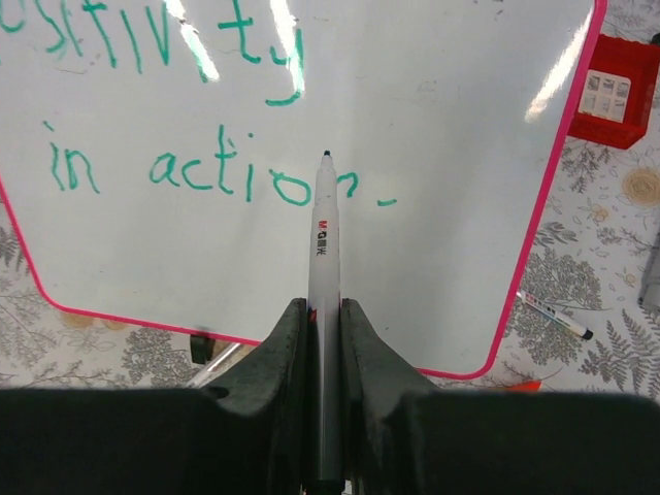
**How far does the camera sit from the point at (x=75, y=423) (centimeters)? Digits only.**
3.2

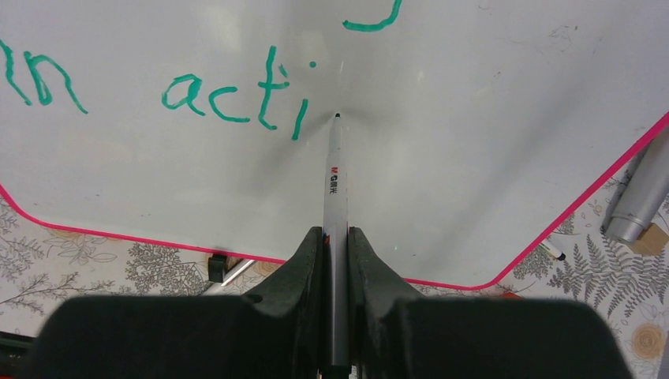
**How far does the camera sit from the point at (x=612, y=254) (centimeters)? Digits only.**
36.9

